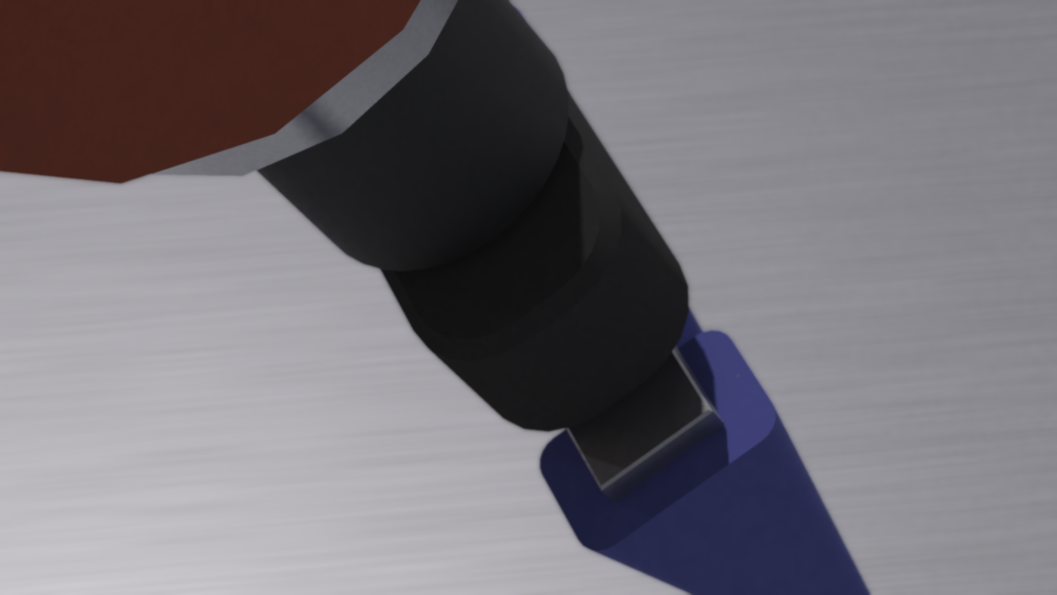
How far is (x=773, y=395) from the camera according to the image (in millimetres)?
1025

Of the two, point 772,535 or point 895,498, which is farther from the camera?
point 895,498

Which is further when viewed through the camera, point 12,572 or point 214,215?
point 214,215

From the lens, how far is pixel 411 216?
42.9 centimetres

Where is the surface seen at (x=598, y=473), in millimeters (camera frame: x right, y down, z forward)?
(12, 29, 451)

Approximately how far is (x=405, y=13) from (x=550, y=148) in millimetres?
86

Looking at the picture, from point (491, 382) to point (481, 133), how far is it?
0.044 metres

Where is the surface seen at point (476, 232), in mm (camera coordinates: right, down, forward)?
(-8, -10, 436)

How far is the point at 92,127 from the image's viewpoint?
0.340 m

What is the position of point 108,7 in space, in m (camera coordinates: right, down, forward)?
(-0.051, -0.036, 0.332)

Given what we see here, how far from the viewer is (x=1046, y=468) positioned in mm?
986

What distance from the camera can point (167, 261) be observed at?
1104mm

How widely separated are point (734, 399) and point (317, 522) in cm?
53.2

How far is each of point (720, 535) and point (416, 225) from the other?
8.2 centimetres

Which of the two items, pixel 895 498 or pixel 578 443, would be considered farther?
pixel 895 498

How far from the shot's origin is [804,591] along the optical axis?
0.505 m

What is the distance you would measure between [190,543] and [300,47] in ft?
2.069

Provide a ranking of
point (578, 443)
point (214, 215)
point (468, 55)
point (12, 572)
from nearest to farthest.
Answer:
1. point (468, 55)
2. point (578, 443)
3. point (12, 572)
4. point (214, 215)

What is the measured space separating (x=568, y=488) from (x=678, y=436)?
0.024 metres

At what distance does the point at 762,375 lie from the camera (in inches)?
40.73

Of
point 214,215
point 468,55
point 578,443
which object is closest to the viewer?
point 468,55

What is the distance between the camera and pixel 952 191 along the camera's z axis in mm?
1134

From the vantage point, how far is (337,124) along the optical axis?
0.389 meters
